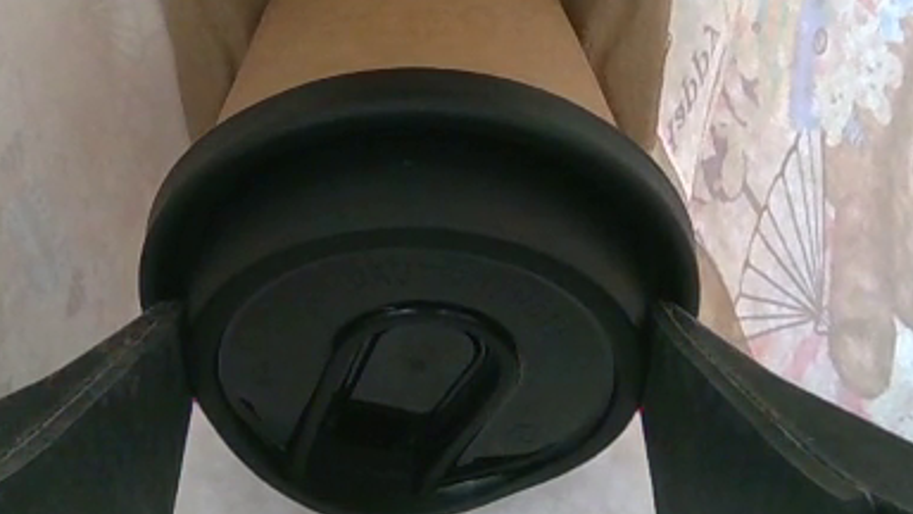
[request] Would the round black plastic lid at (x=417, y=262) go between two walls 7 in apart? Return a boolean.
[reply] True
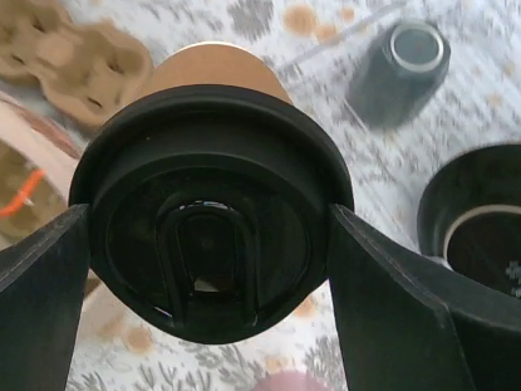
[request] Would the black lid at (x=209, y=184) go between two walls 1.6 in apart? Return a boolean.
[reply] False
